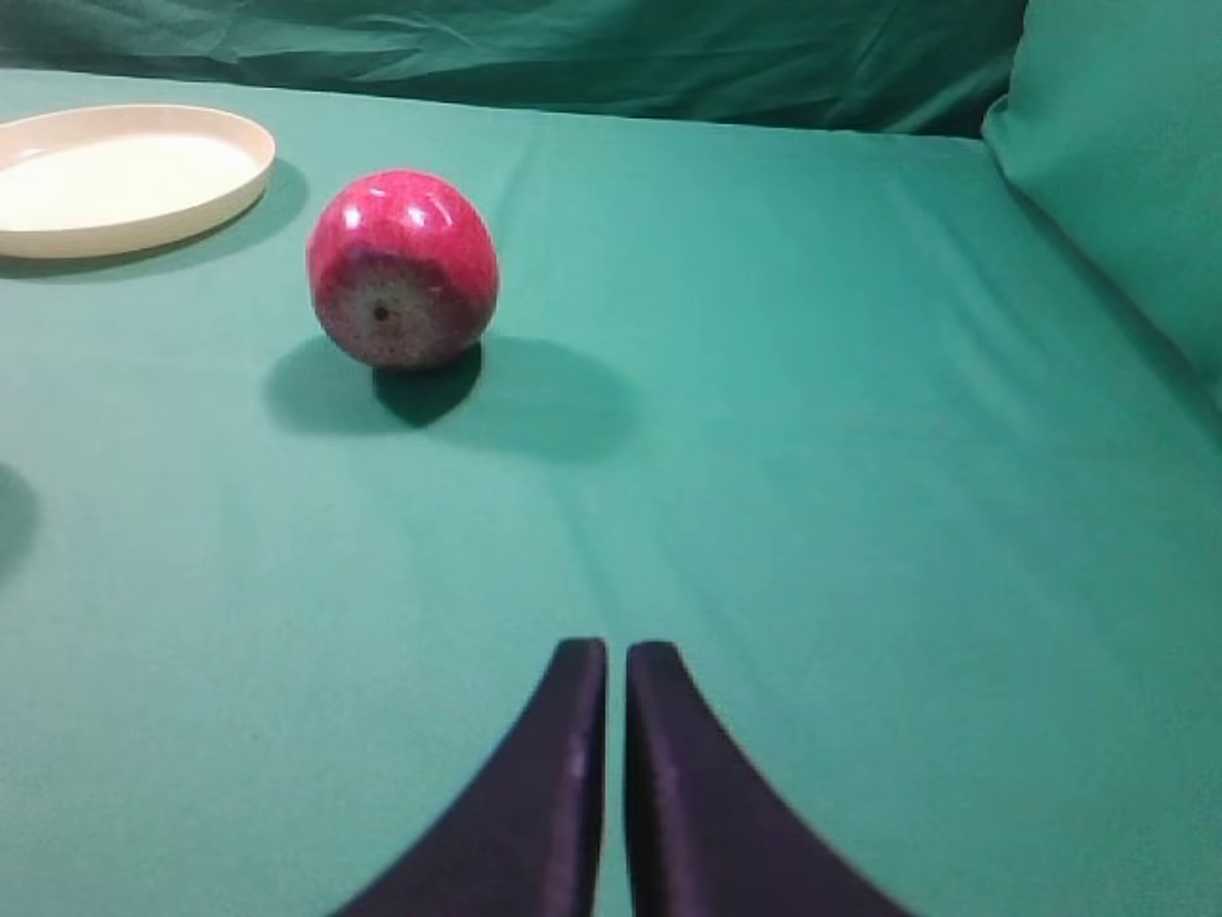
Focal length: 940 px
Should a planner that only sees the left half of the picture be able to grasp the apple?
yes
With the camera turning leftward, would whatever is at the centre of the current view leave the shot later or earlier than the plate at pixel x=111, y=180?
earlier
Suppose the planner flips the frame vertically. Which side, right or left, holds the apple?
left
